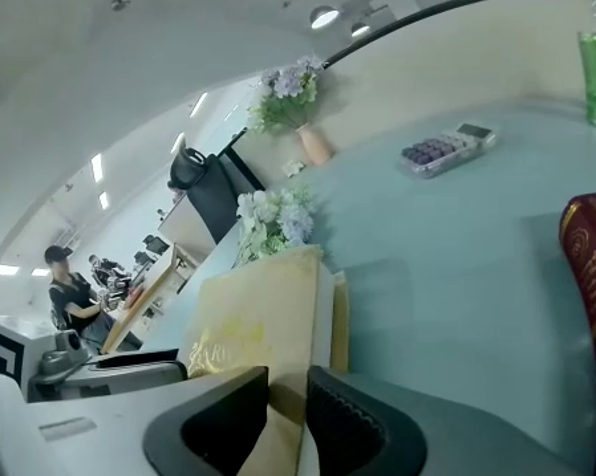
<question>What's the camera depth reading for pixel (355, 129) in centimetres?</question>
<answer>57.5 cm.</answer>
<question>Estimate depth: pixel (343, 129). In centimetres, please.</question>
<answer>59.1 cm.</answer>
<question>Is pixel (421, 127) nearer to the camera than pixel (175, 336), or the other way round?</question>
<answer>Pixel (175, 336).</answer>
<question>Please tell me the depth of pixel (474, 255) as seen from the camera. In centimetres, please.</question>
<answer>14.4 cm.</answer>
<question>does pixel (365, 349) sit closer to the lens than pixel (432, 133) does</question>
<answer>Yes.</answer>
